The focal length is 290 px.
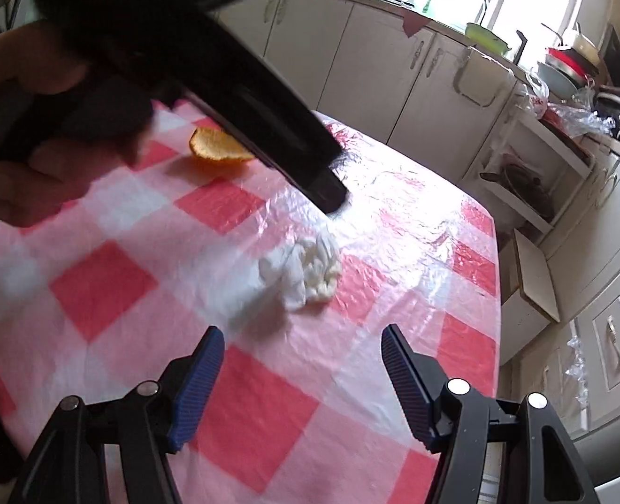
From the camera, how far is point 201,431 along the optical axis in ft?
0.341

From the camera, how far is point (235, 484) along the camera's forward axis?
0.296 feet

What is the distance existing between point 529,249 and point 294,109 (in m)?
1.015

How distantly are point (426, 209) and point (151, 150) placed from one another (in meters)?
0.303

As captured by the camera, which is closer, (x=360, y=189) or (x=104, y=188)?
(x=104, y=188)

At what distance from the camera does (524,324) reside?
625 millimetres

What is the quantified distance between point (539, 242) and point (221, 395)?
3.930 feet

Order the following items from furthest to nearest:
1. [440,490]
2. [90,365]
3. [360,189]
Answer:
[360,189] > [90,365] > [440,490]

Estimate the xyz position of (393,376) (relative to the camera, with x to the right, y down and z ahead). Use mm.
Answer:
(32, 47, 100)

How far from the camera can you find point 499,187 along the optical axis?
0.836 metres

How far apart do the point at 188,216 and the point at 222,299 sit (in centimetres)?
7.6

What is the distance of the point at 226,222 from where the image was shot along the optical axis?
8.05 inches

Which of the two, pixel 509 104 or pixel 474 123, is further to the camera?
pixel 474 123

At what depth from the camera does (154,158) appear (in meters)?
0.235

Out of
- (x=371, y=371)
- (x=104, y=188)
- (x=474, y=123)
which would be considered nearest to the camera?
(x=371, y=371)

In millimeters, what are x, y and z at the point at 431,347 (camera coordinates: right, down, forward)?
(83, 64, 176)

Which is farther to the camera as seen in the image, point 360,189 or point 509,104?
point 509,104

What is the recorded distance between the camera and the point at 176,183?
21.9 cm

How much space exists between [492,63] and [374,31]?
510 mm

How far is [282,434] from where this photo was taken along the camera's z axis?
114mm

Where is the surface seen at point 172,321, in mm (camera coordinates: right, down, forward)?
(-74, 37, 139)

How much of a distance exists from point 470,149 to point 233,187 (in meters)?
1.141

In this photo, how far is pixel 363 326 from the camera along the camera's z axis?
0.571ft
